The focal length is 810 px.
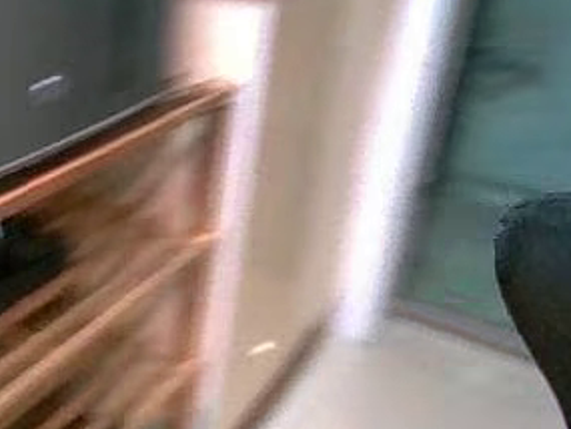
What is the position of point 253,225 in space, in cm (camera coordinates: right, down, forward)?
(-4.2, 1.2, 102.6)

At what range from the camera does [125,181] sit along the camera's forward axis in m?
0.883

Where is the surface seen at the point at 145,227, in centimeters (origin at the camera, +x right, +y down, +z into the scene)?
(-15.9, 1.4, 91.7)

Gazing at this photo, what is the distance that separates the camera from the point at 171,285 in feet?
3.186

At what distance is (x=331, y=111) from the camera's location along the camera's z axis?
1.152 m

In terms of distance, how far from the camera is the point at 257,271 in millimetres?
1087

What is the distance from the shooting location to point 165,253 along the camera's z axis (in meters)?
0.933

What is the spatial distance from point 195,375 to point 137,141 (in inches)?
15.81

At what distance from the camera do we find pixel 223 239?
0.970 meters

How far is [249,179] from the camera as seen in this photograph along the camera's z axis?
965mm

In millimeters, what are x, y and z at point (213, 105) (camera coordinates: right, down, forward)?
(-78, -118, 874)

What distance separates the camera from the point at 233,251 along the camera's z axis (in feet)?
3.258

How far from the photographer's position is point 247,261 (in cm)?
104.3
